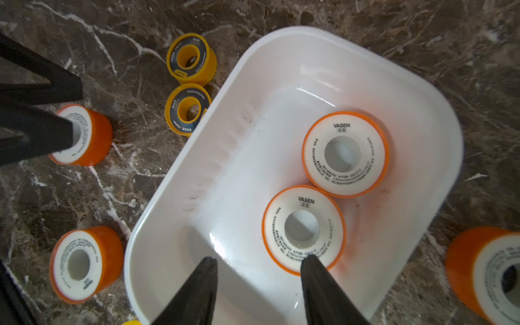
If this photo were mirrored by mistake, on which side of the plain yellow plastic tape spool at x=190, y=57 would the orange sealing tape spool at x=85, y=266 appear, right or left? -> right
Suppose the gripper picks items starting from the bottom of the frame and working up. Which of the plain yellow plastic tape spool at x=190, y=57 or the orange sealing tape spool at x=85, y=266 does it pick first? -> the orange sealing tape spool
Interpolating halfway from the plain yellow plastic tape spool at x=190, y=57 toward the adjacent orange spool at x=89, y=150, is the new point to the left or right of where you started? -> left
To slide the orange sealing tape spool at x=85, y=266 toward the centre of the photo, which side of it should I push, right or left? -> left
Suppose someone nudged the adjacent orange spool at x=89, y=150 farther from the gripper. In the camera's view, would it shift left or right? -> left
